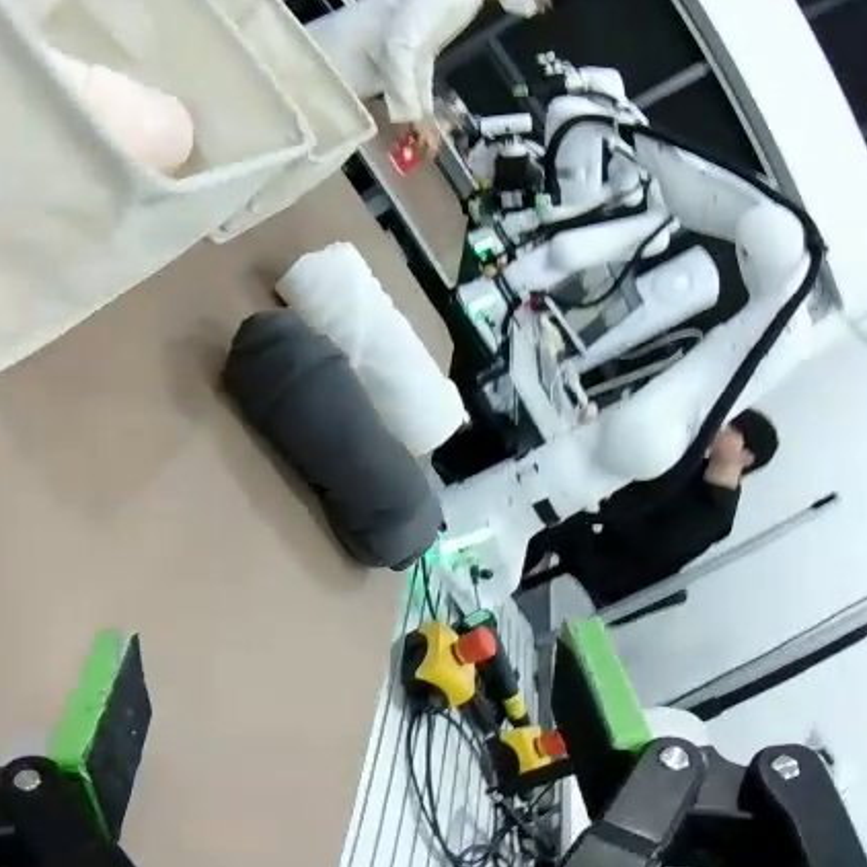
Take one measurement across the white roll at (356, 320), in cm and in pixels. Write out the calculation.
Physical size: about 20.9 cm
Endpoints: (304, 254), (448, 434)
Size in pixels = sqrt((448 - 304)^2 + (434 - 254)^2) = 231 px
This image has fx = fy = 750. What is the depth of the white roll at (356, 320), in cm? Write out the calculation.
Depth = focal length * physical size / size in pixels = 750 * 20.9 / 231 = 67.9 cm
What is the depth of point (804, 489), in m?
3.104
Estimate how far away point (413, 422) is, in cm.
67.3
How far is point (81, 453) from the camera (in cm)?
35.8
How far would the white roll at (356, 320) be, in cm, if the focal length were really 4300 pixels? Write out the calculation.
Depth = focal length * physical size / size in pixels = 4300 * 20.9 / 231 = 389.0 cm
